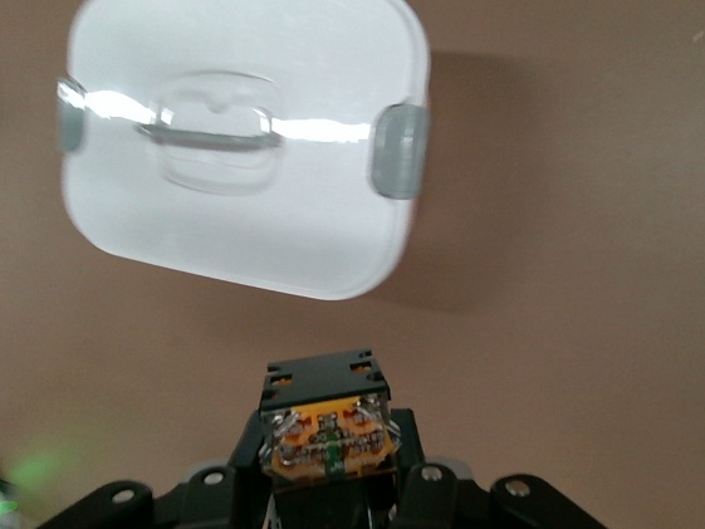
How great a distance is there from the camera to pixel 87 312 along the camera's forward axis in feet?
2.225

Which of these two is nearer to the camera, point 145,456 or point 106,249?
point 106,249

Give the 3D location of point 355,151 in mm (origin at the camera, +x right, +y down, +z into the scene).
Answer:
(2, -84, 358)

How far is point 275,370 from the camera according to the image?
0.156 m

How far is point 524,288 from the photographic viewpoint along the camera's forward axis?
47.4cm

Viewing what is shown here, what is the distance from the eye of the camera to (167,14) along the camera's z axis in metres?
0.403

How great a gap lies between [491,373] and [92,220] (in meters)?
0.414

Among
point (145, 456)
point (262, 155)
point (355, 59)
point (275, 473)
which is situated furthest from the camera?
point (145, 456)

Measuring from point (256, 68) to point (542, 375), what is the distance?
385 millimetres

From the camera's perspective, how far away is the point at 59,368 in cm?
70.8

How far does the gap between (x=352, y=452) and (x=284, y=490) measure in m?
0.019

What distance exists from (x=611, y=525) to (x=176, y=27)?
0.609m

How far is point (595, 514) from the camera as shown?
474 millimetres

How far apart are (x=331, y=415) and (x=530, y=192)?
39.3 cm

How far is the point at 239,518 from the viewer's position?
112 millimetres

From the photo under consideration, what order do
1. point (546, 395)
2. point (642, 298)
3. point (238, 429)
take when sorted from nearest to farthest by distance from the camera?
point (642, 298)
point (546, 395)
point (238, 429)

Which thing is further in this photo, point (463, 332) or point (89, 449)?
point (89, 449)

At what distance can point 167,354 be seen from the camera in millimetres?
637

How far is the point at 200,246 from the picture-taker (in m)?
0.417

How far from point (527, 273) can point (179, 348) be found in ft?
1.426

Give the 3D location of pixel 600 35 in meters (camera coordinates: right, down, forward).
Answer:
(0.223, -0.206, 0.425)

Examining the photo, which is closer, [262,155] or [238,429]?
[262,155]

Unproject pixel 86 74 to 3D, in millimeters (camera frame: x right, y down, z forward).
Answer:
(-237, -169, 433)
